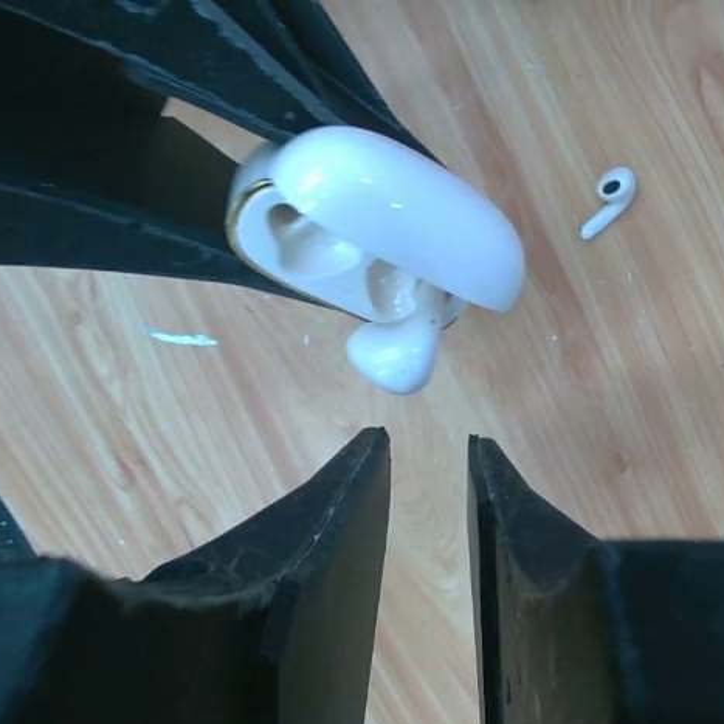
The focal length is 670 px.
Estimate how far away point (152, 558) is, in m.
0.306
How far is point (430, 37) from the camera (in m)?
0.268
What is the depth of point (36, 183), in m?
0.113
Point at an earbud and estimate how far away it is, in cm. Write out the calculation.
Pixel: (616, 186)
Opposite edges: (600, 230), (623, 168)
Apparent span = sqrt((623 - 600)^2 + (230 - 168)^2) = 66 px
True span ≈ 2.6 cm
Depth = focal length * true span / apparent span = 670 * 2.6 / 66 = 26.4 cm
